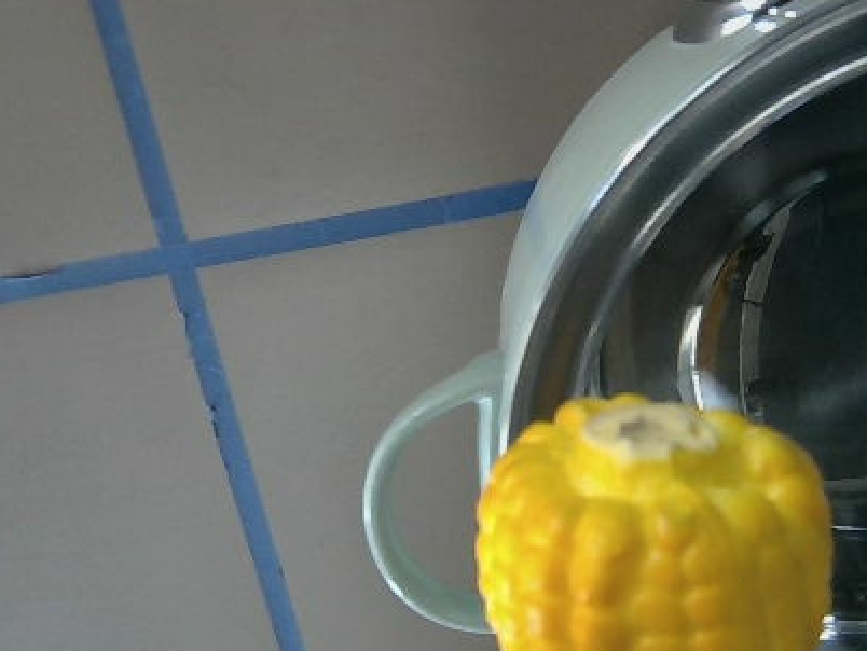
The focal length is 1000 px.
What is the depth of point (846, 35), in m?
0.218
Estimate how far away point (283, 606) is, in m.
0.402
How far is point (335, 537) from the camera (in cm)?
39.3
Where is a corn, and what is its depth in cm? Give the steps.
Location: (658, 542)
Opposite edges: (490, 624), (820, 624)
Apparent size = 820 - 490 = 330 px
True size ≈ 4.4 cm
Distance = focal length × true size / apparent size = 1000 × 4.4 / 330 = 13.3 cm
